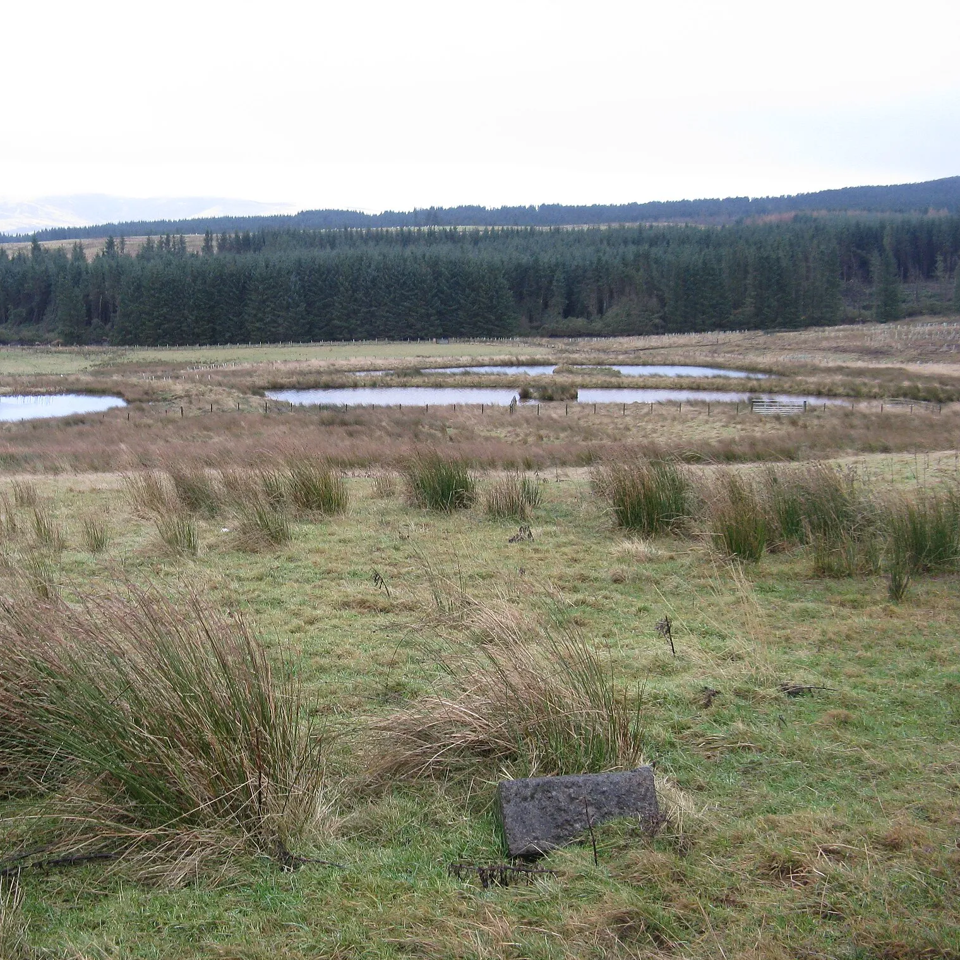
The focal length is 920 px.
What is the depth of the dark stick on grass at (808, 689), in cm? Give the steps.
Edge pixels: (778, 689), (831, 689)
True size: about 29.5 cm
Size in pixels = 831 - 778 = 53 px
Distance = focal length * true size / size in pixels = 920 * 29.5 / 53 = 512.1 cm
